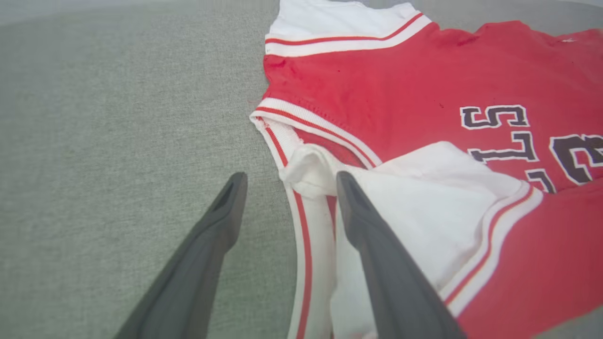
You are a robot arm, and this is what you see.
The image puts pixel (x=392, y=58) at a depth of 21.0 centimeters.
Pixel (x=168, y=245) has a depth from the camera of 13.0 centimeters.
The camera depth at pixel (x=542, y=209) is 14.0 centimeters.
Of pixel (x=296, y=267) and pixel (x=260, y=124), the one in front from the camera's view is pixel (x=296, y=267).
The camera sees pixel (x=387, y=41) at a depth of 21.8 centimeters.
